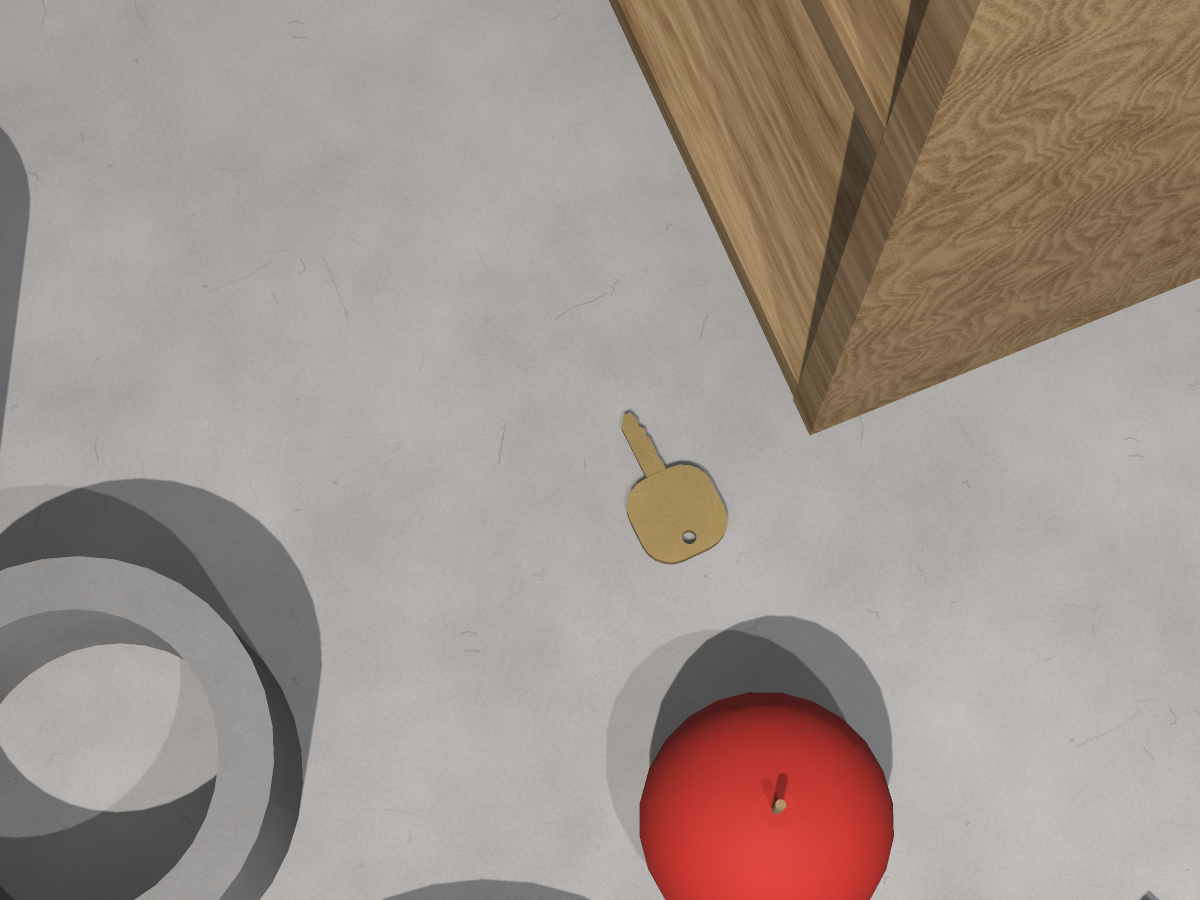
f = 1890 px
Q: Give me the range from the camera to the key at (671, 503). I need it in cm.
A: About 52.4 centimetres
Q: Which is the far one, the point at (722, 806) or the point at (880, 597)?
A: The point at (880, 597)
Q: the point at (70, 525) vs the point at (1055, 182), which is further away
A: The point at (70, 525)
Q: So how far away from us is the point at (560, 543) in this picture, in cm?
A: About 52.4 centimetres
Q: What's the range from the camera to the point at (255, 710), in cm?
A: About 46.3 centimetres
